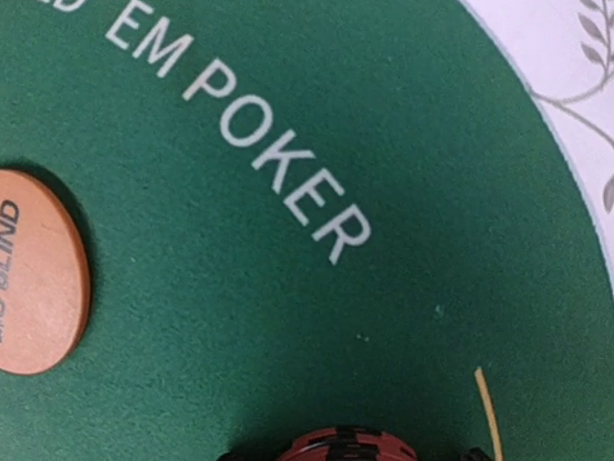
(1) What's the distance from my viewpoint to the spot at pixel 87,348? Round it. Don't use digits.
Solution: Nine centimetres
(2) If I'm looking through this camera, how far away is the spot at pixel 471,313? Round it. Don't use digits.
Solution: Nine centimetres
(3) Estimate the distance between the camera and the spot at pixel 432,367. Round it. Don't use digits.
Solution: Nine centimetres
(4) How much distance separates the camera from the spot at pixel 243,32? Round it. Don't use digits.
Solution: Eight centimetres
